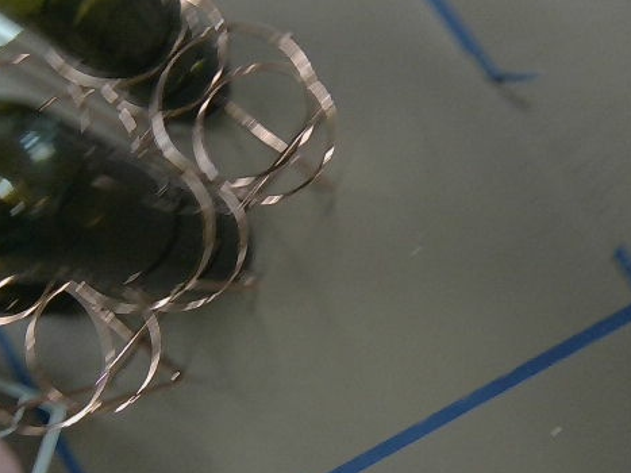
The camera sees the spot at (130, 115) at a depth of 46.1 cm.
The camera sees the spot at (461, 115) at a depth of 42.5 cm.
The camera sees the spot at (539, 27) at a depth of 42.8 cm.
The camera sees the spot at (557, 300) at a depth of 39.3 cm.
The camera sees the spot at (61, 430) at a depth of 42.7 cm.
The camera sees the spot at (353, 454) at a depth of 39.5 cm.
